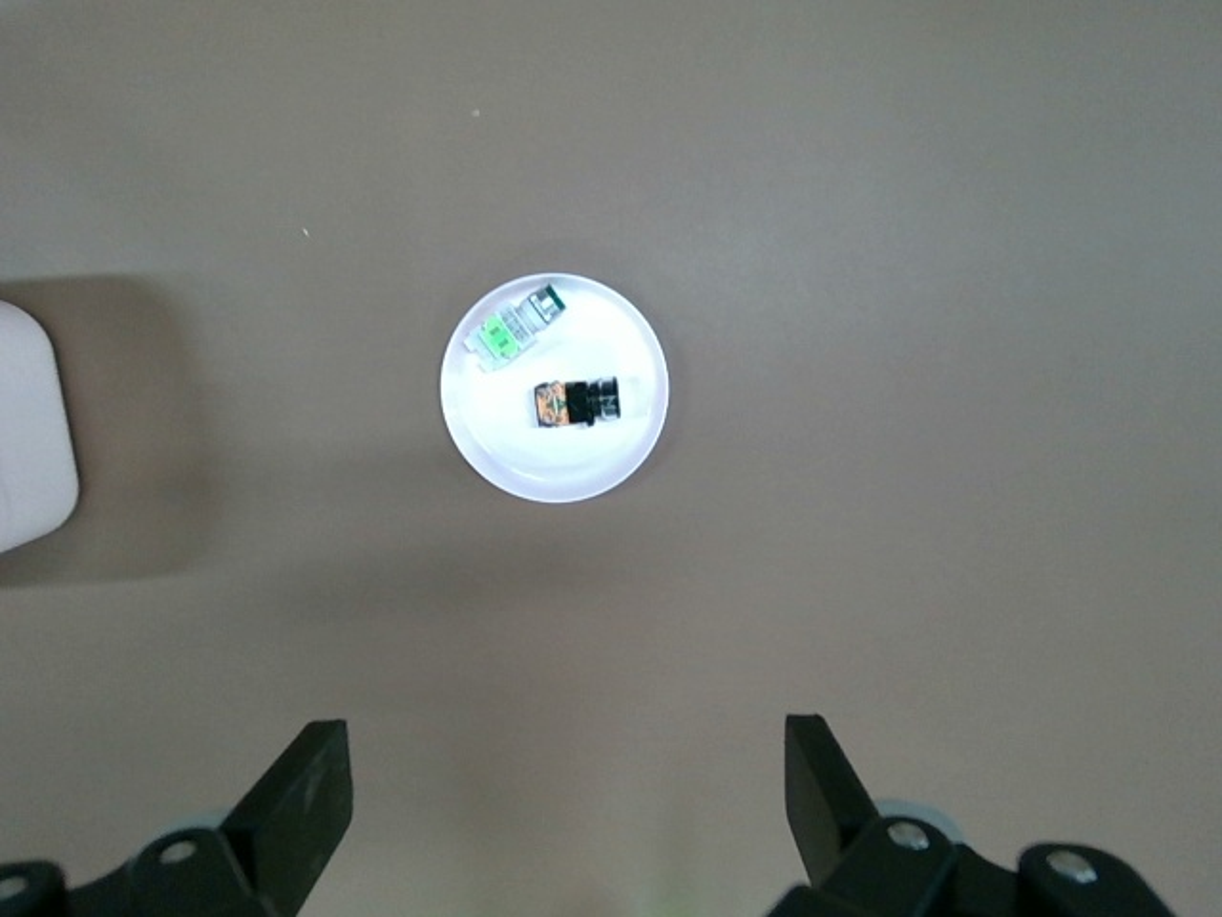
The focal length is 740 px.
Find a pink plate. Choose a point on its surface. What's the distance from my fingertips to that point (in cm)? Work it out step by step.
Where the fingertips would meet: pixel (566, 730), depth ~ 16.4 cm
Pink plate: pixel (575, 480), depth ~ 62.1 cm
Forward = object depth - fingertip depth = 62.1 - 16.4 = 45.7 cm
Right of the fingertips ~ -2.2 cm
Down from the fingertips ~ -4.4 cm
Straight-line distance = sqrt(forward**2 + right**2 + down**2) = sqrt(45.7**2 + (-2.2)**2 + (-4.4)**2) = 46.0 cm
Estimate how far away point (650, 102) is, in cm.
58.1
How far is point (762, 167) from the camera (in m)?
0.59
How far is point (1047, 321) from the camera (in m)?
0.60
